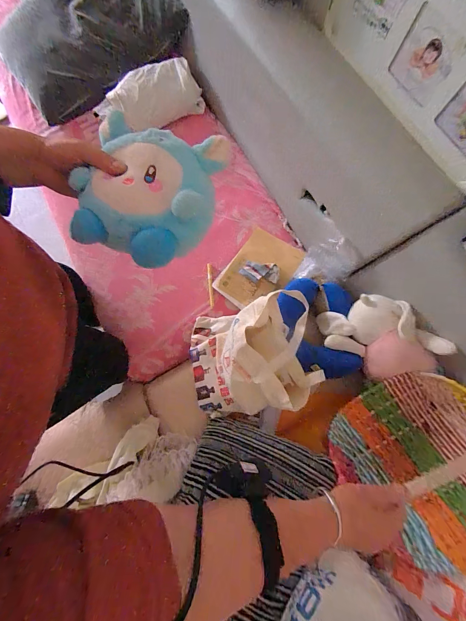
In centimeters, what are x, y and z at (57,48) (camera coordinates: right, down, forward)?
(-62.9, -93.8, 89.5)

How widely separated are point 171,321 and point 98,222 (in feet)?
1.75

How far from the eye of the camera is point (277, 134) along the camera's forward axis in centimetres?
108.5

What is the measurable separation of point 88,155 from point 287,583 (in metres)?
0.81

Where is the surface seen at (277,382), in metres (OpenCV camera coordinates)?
(0.095, 0.155, 0.619)

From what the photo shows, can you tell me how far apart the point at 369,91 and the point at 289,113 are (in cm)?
35.3

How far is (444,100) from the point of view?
56.7cm

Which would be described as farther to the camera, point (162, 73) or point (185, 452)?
point (162, 73)

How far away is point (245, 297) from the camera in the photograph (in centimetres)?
84.0

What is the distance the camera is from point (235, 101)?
3.440ft

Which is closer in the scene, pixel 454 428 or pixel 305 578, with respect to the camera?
pixel 305 578

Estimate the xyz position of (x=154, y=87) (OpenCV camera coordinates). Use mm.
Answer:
(-273, -767, 883)

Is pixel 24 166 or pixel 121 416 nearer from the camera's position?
pixel 24 166

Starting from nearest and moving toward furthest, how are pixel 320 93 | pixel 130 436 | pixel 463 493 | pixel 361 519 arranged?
pixel 361 519
pixel 463 493
pixel 130 436
pixel 320 93

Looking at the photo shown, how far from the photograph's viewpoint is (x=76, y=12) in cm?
84.4

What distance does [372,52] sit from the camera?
0.63 metres

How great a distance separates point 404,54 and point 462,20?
11.4 centimetres

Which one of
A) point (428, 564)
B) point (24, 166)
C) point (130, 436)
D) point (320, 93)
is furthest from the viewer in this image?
point (320, 93)

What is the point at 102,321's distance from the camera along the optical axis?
82.6cm

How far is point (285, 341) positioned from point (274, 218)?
438 millimetres

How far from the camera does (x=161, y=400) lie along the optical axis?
82.3 cm

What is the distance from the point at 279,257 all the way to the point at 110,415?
698mm

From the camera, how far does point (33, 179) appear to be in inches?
13.43
